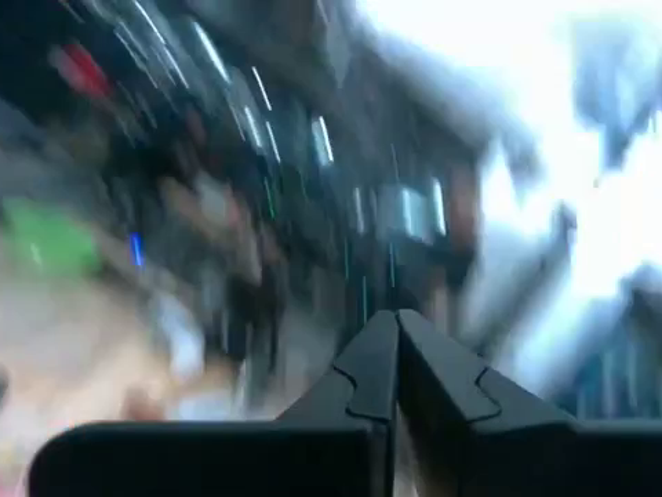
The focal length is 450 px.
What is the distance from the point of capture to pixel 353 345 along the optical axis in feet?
0.271

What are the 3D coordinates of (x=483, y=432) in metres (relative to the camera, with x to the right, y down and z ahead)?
(0.018, 0.022, 0.052)

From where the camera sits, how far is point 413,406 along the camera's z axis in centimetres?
8.4

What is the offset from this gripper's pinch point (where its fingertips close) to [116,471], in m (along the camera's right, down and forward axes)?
(-0.034, -0.002, -0.072)

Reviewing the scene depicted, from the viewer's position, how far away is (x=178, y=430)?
3.5cm

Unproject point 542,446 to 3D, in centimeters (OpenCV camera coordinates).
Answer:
(1.9, 1.8, 3.8)

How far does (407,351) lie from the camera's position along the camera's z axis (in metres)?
0.085

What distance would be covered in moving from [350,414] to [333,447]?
0.082ft

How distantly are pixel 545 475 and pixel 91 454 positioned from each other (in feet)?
0.124

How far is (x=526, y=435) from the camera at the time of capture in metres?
0.042

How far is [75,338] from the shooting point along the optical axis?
543 mm

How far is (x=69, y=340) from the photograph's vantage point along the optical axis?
20.94 inches

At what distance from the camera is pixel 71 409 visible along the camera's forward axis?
435 mm

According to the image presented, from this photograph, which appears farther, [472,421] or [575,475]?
[472,421]

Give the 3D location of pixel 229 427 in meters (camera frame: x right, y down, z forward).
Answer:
(-0.008, 0.014, 0.035)

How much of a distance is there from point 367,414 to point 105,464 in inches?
1.27

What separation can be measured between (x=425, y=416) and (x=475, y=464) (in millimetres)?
22

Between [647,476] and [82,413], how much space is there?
0.504 meters

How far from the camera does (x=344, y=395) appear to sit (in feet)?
0.210

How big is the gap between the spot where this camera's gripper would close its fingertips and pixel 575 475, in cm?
7.4
